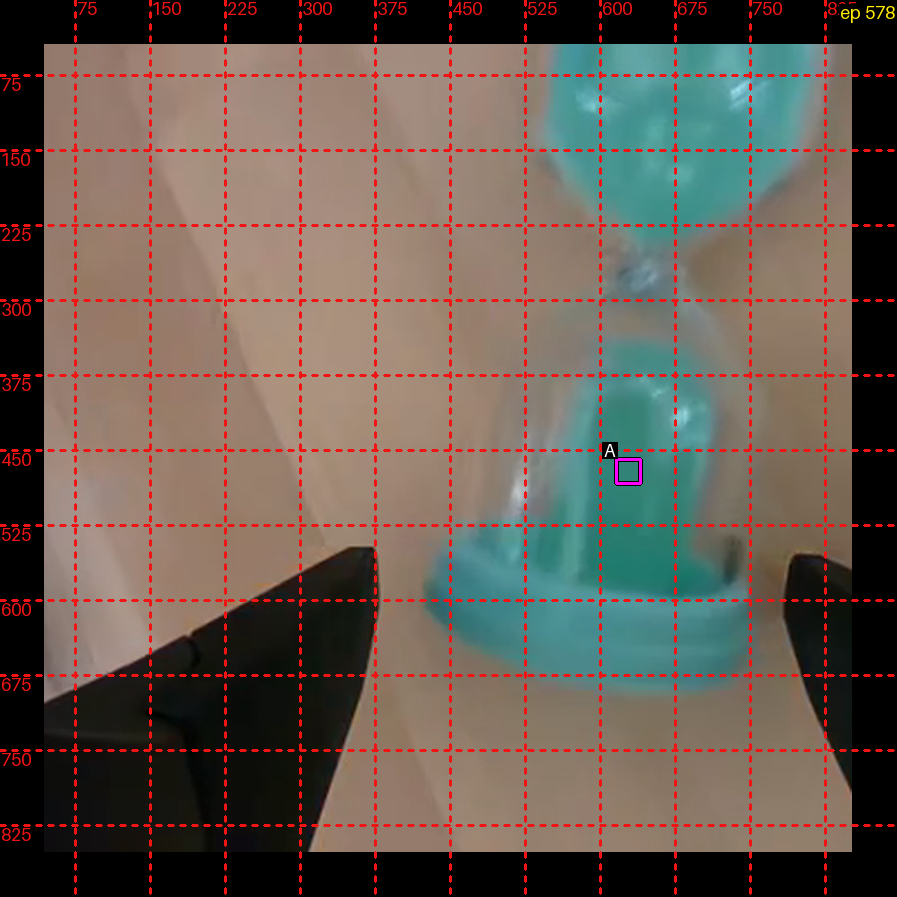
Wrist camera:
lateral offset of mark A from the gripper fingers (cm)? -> right by 0.7 cm
